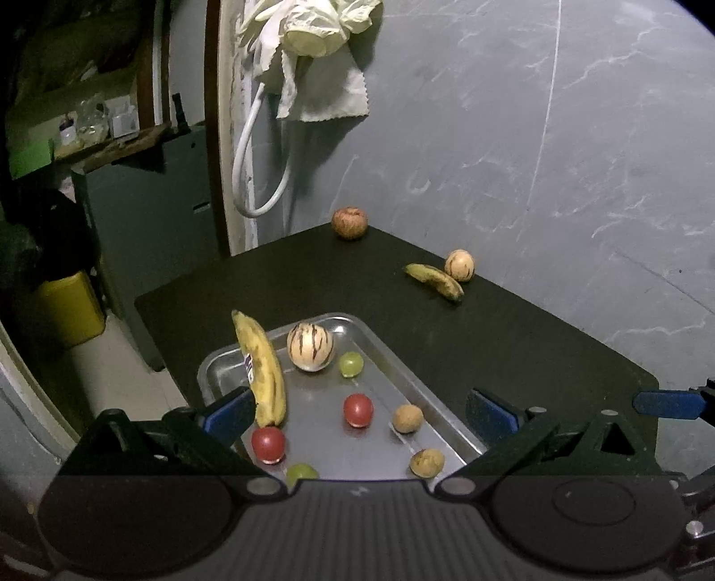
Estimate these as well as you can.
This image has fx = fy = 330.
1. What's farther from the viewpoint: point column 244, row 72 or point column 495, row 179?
point column 244, row 72
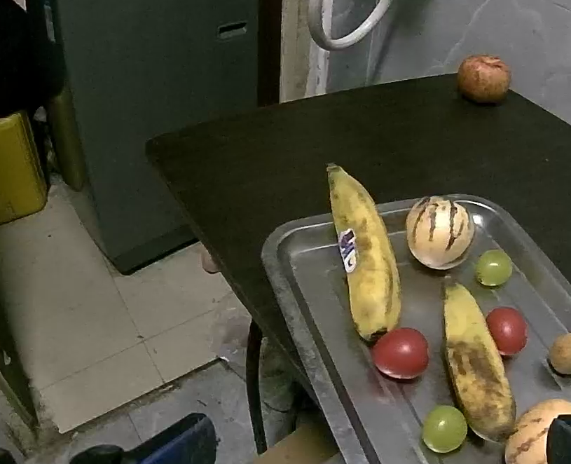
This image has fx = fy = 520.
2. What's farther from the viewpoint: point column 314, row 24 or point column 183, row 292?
point column 183, row 292
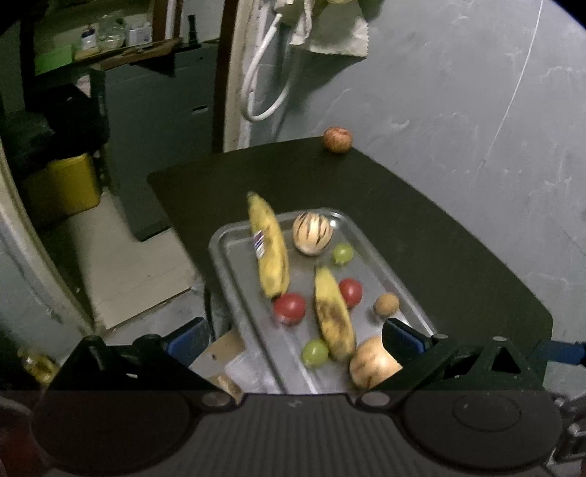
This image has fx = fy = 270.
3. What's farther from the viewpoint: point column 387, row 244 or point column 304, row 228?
point column 387, row 244
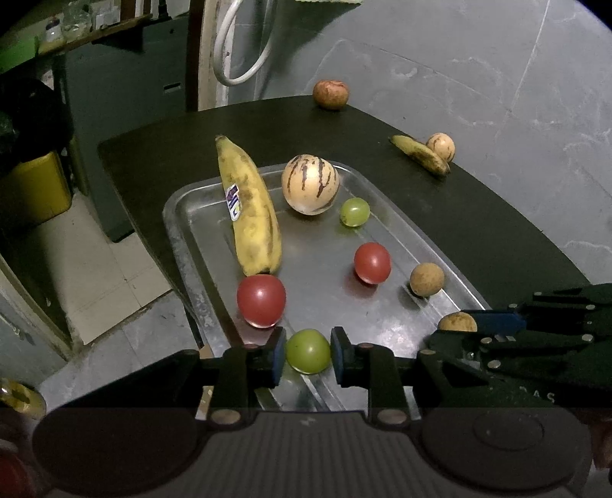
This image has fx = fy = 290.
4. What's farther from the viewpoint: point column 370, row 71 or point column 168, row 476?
point column 370, row 71
